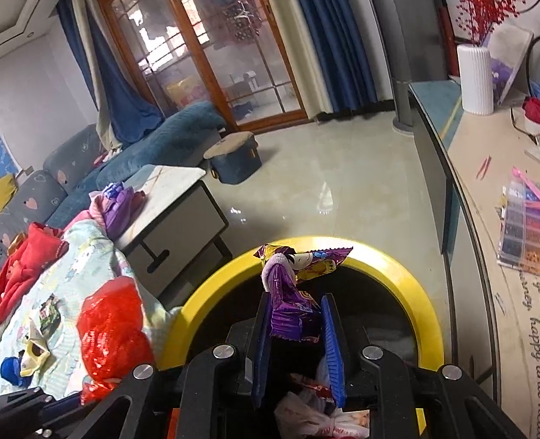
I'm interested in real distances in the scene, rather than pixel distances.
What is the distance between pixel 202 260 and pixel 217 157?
2.428ft

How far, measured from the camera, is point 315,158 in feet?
5.050

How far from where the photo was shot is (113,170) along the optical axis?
1.797 m

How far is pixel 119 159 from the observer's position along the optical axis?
184.2 cm

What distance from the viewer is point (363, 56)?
144.0cm

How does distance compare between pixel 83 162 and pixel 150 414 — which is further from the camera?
pixel 83 162

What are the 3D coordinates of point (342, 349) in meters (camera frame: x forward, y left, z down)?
(0.077, -0.023, 0.042)

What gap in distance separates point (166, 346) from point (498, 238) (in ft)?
1.445

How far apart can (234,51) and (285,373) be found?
7.856 feet

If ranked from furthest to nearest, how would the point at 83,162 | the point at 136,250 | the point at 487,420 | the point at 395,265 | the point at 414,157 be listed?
the point at 83,162 → the point at 414,157 → the point at 136,250 → the point at 395,265 → the point at 487,420

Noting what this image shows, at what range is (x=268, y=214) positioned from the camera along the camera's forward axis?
128.0 centimetres

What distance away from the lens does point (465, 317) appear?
1.161 ft

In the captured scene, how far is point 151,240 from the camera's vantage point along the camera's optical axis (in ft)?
2.640

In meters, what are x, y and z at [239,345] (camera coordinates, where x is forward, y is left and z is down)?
(0.083, 0.011, 0.042)

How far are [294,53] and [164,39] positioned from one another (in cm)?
143.7

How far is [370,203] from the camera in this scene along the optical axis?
106.2 cm

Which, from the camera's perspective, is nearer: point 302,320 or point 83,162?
point 302,320

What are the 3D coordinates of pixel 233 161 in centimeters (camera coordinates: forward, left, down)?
(156.6, 22.3, -34.8)

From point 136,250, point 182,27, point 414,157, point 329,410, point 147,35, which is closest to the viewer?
point 329,410

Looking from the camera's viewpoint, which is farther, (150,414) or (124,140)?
(124,140)

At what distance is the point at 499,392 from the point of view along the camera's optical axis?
13.9 cm

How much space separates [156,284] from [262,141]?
5.098 ft

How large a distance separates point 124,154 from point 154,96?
95.7 cm
